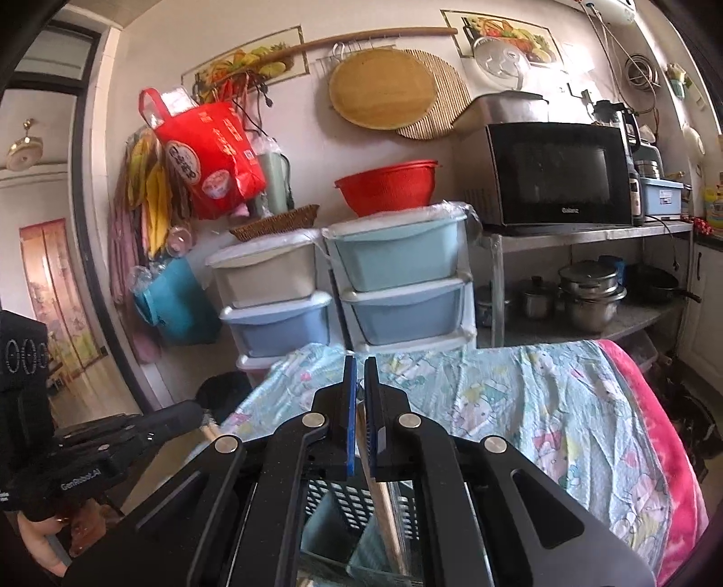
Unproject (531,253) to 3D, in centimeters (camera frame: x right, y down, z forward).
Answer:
(67.7, -17.1, 93.4)

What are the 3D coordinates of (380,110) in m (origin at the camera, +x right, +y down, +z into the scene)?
(0.071, -0.628, 0.781)

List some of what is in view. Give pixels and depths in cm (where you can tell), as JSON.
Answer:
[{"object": "grey-green slotted utensil basket", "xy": [344, 519], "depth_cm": 21.6}, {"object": "pink blanket", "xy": [669, 452]}]

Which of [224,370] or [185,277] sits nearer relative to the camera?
[185,277]

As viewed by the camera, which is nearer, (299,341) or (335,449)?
(335,449)

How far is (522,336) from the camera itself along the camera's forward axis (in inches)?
30.74

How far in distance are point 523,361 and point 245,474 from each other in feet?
1.756

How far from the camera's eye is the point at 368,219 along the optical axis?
0.613 metres

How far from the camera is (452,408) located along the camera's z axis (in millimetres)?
406

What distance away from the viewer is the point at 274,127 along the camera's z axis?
0.853 metres

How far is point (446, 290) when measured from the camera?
653mm

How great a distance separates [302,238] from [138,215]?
33.32 inches

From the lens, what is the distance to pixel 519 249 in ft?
1.872

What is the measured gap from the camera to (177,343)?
0.976m

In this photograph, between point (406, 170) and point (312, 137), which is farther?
point (312, 137)

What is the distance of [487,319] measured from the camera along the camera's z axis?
82.1 centimetres

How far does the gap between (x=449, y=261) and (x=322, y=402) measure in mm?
613

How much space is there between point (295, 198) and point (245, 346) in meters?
0.541
